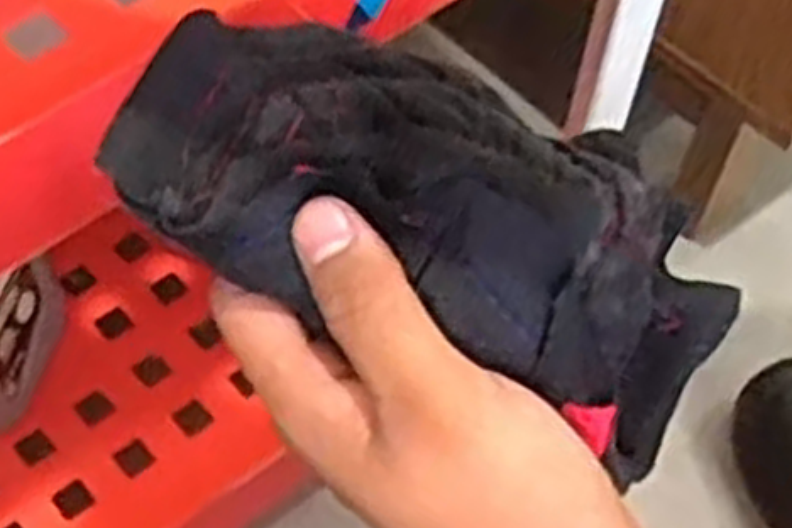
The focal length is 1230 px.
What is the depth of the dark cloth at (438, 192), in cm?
35.3
